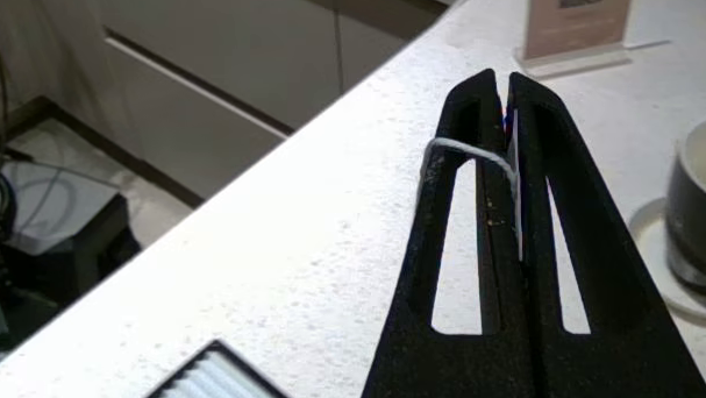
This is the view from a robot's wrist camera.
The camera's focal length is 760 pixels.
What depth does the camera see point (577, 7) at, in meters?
0.614
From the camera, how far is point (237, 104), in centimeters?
127.3
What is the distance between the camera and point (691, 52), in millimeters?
653
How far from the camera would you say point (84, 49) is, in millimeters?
1531
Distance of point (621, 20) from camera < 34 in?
Yes
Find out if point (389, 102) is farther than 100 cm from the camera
No
